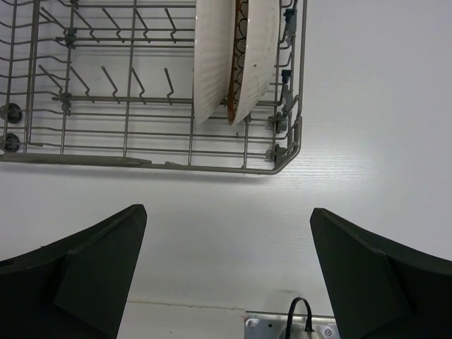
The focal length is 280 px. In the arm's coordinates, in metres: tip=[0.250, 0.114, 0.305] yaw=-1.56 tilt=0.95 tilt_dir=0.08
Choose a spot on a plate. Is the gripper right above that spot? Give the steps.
Plate: at (215, 14)
Where the gripper would land: (246, 202)
Error right in the picture ~ -0.019 m
Error up in the picture ~ 0.183 m
Picture right, in the arm's axes = (cos(yaw), sin(yaw)) = (cos(-1.56), sin(-1.56)) = (0.011, -1.000)
Picture up, in the arm's axes = (-sin(yaw), cos(yaw)) = (1.000, 0.011)
Move = error right * picture right + error up * picture up = -0.019 * (0.011, -1.000) + 0.183 * (1.000, 0.011) = (0.183, 0.021) m
Target = tip + move = (0.250, 0.114) + (0.183, 0.021) = (0.433, 0.135) m
Distance to move = sqrt(0.183**2 + 0.021**2) = 0.184 m
Lined up (within 0.02 m)? 0.184 >= 0.02, so no
